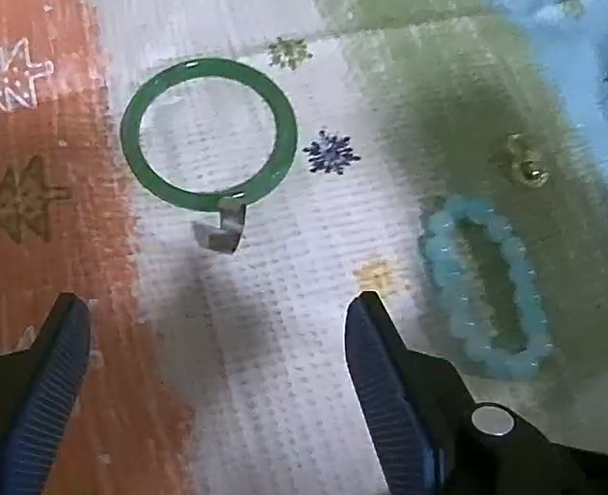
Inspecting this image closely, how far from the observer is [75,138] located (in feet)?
0.746

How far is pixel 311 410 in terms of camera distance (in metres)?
0.203

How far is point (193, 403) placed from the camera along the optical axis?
0.195 meters

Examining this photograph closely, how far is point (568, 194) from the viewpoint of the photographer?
263 millimetres

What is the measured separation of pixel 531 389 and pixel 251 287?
12.2 centimetres

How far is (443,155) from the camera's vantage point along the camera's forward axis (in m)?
0.258

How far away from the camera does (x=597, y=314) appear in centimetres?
24.1

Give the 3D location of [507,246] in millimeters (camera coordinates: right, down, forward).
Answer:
(90, 1, 246)

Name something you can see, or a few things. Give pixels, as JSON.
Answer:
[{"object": "glossy green bangle", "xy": [206, 133]}]

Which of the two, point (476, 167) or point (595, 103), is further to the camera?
point (595, 103)

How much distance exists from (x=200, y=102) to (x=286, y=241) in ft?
0.242

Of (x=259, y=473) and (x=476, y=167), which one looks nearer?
(x=259, y=473)

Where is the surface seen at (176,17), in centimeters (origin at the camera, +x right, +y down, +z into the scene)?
(-6.0, -11.1, 26.1)

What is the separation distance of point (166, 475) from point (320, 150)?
146mm

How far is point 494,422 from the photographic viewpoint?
0.085 meters

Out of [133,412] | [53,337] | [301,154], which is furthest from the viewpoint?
[301,154]

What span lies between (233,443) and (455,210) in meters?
0.133

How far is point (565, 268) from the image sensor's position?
24.8cm
